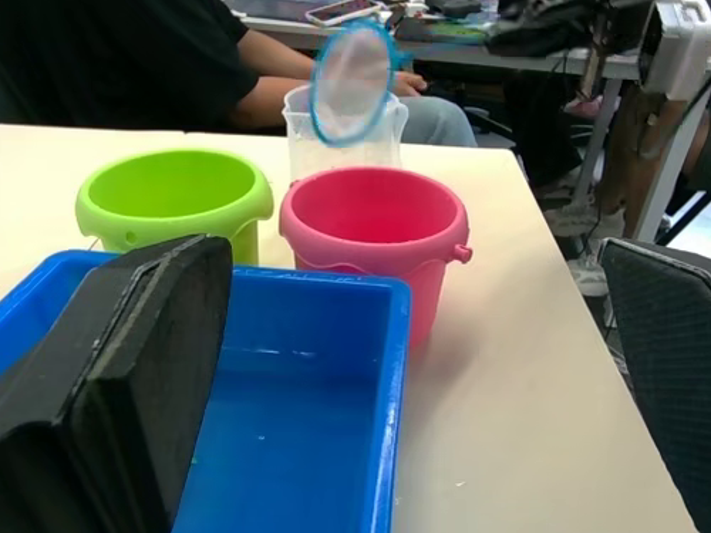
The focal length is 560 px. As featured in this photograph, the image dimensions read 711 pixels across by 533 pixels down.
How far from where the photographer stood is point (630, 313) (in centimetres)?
8.7

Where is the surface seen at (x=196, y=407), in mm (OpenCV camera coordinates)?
(-23, 20, 81)

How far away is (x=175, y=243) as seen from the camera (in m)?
0.081

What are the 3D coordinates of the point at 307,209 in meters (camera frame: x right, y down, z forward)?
(-0.031, -0.037, 0.369)

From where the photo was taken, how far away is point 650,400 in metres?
0.081

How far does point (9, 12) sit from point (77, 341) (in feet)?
3.380

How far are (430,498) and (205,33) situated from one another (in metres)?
0.874

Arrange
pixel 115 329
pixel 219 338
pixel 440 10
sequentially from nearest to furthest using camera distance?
1. pixel 115 329
2. pixel 219 338
3. pixel 440 10

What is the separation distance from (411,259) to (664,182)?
47.75 inches

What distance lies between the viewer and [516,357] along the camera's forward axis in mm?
365

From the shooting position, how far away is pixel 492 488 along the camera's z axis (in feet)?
0.915

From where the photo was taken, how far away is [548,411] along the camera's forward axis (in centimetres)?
32.6

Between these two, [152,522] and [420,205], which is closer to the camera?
[152,522]

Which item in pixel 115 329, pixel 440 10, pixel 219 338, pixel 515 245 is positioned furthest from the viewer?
pixel 440 10

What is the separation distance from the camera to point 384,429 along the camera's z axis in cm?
21.6

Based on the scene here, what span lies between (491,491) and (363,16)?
3.698ft

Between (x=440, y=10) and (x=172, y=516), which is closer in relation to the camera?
(x=172, y=516)

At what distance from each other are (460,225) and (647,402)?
0.821 feet

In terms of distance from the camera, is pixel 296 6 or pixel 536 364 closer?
pixel 536 364

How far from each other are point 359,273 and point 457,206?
7.9cm

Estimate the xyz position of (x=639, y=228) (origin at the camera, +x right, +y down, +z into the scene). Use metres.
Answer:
(0.724, -0.098, 1.393)

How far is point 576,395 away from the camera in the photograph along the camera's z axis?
33.7cm

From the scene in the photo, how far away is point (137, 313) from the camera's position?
0.214 ft
